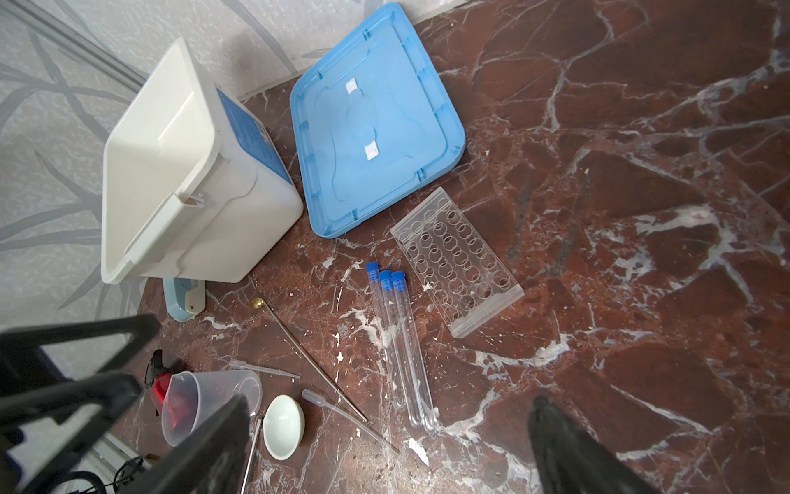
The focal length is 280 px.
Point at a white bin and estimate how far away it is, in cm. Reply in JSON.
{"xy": [201, 203], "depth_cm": 32.4}
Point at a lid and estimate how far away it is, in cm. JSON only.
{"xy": [377, 122], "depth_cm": 42.2}
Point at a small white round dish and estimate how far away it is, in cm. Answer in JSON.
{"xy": [284, 419], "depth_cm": 35.6}
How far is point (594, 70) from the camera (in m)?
0.298
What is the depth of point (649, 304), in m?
0.230
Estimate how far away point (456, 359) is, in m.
0.290
